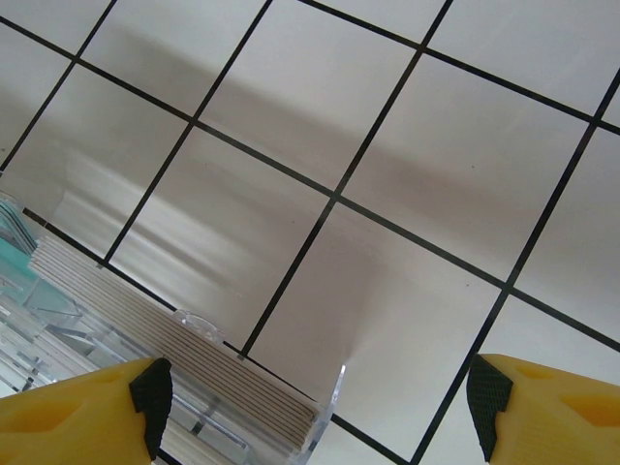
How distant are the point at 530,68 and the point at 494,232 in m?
0.095

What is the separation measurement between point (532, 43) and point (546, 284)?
13.3 cm

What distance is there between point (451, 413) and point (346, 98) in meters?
0.177

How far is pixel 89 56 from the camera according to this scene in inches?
9.91

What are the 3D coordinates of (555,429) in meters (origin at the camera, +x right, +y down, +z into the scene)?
(0.040, 0.031, 0.061)

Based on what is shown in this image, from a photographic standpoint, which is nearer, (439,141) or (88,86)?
(439,141)

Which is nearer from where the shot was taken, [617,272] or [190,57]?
[617,272]

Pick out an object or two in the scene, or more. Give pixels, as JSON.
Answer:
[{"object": "ribbed whitish block", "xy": [185, 359]}]

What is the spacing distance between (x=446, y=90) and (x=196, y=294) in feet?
0.591

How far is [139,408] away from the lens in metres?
0.080

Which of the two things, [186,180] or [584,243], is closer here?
[584,243]

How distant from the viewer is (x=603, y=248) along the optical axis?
0.188 m

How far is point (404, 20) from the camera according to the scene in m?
0.224

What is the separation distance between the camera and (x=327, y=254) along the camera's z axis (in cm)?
20.7

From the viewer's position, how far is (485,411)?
0.085m

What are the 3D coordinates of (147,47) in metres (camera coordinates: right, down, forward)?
(-0.105, -0.123, 0.247)

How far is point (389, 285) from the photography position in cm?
20.0

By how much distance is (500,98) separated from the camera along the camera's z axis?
0.683 feet
